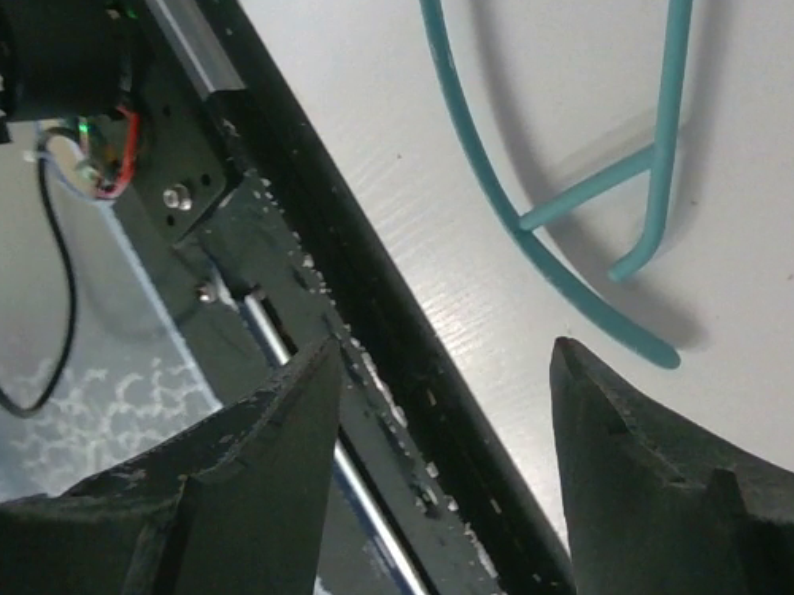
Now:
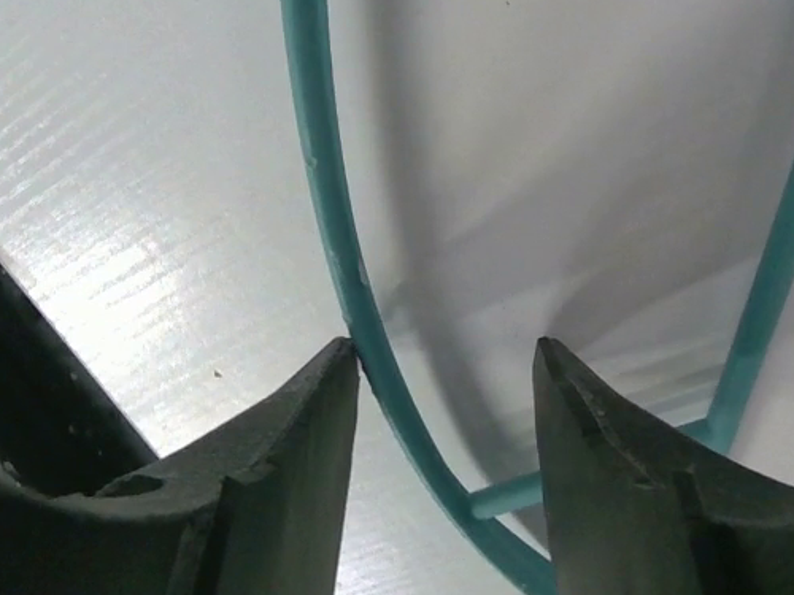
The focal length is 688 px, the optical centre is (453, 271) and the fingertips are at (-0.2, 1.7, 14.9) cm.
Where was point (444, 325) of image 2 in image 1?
[511, 110]
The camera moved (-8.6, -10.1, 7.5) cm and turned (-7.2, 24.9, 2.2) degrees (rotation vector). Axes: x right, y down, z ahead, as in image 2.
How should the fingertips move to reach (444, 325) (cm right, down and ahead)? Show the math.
Match in image 1: (511, 110)
Lens distortion: small
Without the rotation = (511, 110) rotated by (7.2, -24.9, -2.2) degrees = (188, 4)
Parallax in y = 4 − 325 = -321 px
Pixels from centre = 4 − 271 = -267 px
Depth = (focal length × move down − pixels from centre × move ahead) ÷ parallax = (688 × (-10.1) − (-267) × 7.5) ÷ (-321) = (-6948.8 − (-2002.5)) ÷ (-321) = -4946.3 ÷ (-321) = 15.4 cm
Right of the camera = (x − centre x) × depth ÷ focal length = (444 − 453) × 15.4 ÷ 688 = -0.2 cm
Down from the camera = (y − centre y) × depth ÷ focal length = (325 − 271) × 15.4 ÷ 688 = 1.2 cm
From the fingertips = (right, down, depth) − fingertips = (-0.2, 1.2, 15.4) − (-0.2, 1.7, 14.9) = (0.0, -0.5, 0.5) cm
Between the fingers? maybe
